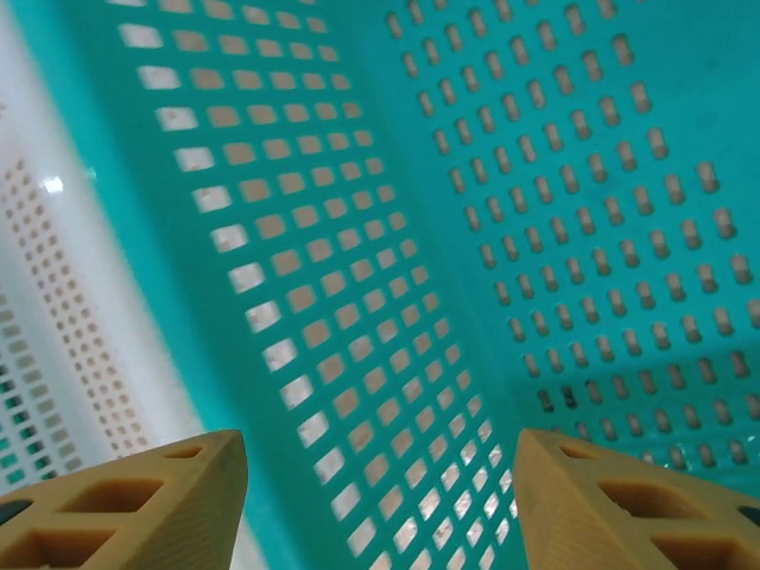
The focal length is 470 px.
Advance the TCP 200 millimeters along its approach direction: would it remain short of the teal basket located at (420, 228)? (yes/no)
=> no
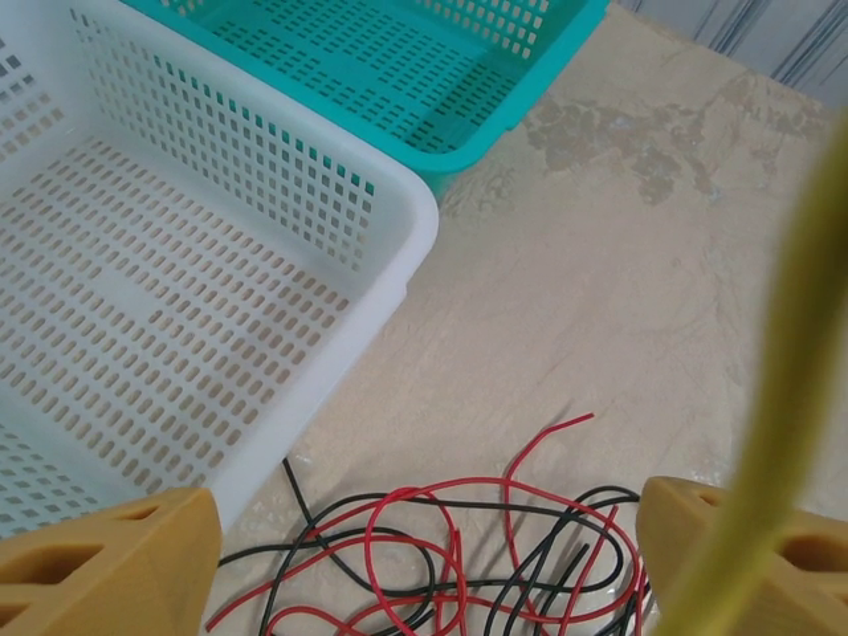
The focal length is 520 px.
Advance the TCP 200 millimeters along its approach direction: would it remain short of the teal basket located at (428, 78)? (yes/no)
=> yes
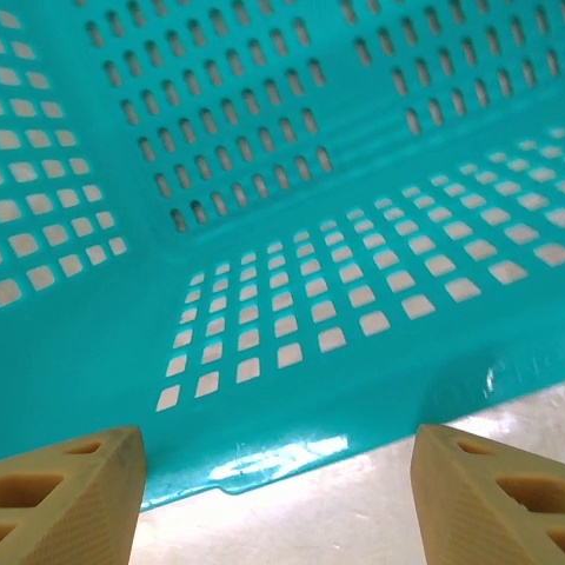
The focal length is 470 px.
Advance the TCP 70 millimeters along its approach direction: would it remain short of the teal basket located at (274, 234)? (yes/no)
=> yes
